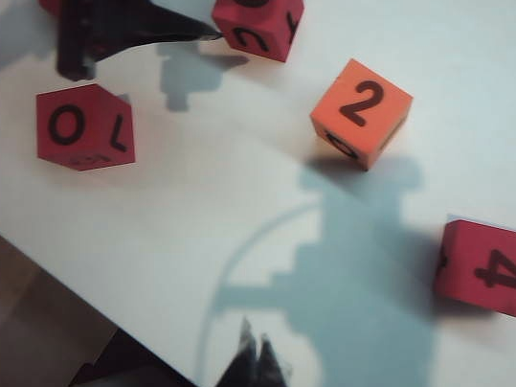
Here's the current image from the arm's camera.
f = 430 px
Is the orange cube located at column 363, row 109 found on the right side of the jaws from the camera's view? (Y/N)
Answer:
Y.
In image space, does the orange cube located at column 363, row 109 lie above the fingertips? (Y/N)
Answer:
Y.
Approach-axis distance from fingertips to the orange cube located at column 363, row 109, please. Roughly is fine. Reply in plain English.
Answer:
Roughly 8in.
